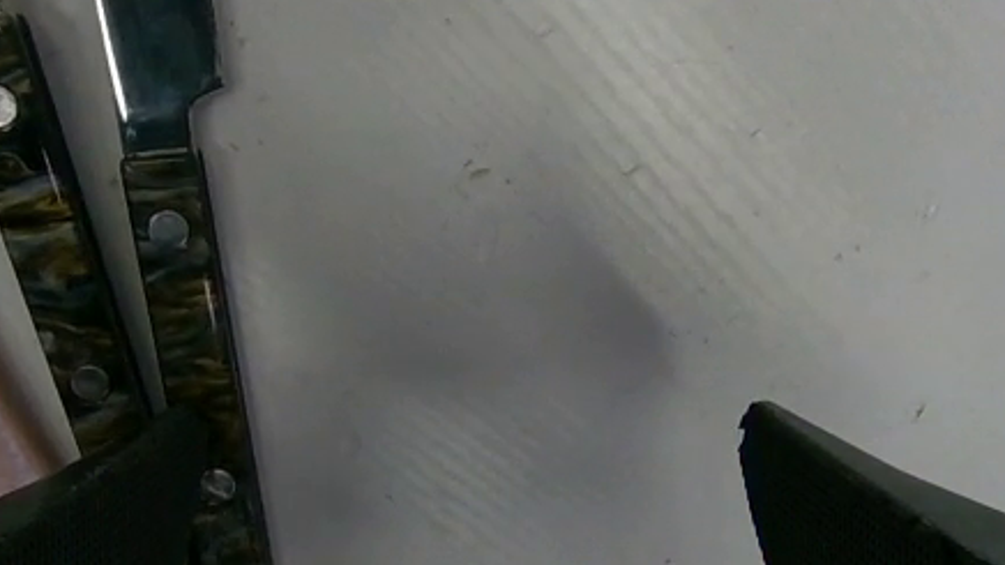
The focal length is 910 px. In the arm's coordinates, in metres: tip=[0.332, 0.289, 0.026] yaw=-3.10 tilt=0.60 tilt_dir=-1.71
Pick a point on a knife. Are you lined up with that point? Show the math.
Knife: pixel (162, 28)
Spot straight below the gripper: (461, 360)
Gap right in the picture ≈ -0.046 m
Gap up in the picture ≈ 0.059 m
Picture right, in the arm's axes = (cos(yaw), sin(yaw)) = (cos(-3.10), sin(-3.10)) = (-0.999, -0.042)
Picture up, in the arm's axes = (-sin(yaw), cos(yaw)) = (0.042, -0.999)
Move = gap right × picture right + gap up × picture up = -0.046 × (-0.999, -0.042) + 0.059 × (0.042, -0.999) = (0.048, -0.057) m
Target = tip + move = (0.332, 0.289) + (0.048, -0.057) = (0.380, 0.232) m
Length of the move = √(0.048² + (-0.057)²) = 0.075 m
Lined up (within 0.02 m)? 0.075 ≥ 0.02, so no
